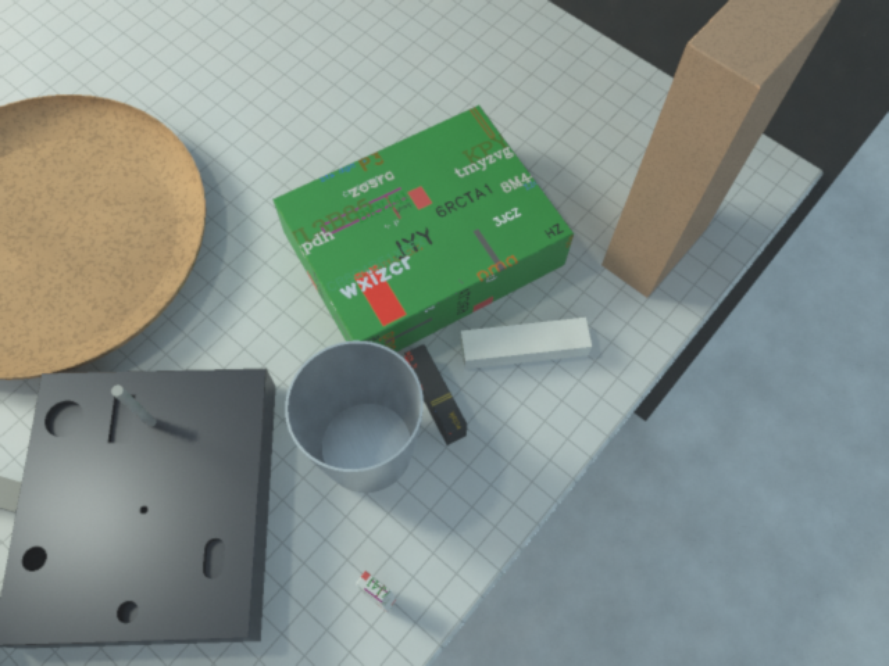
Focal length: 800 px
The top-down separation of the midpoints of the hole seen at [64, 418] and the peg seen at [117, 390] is 5 centimetres.
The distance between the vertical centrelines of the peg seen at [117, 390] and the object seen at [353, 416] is 13 centimetres.
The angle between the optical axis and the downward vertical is 24°.
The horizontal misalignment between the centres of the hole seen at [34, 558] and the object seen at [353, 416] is 20 centimetres.
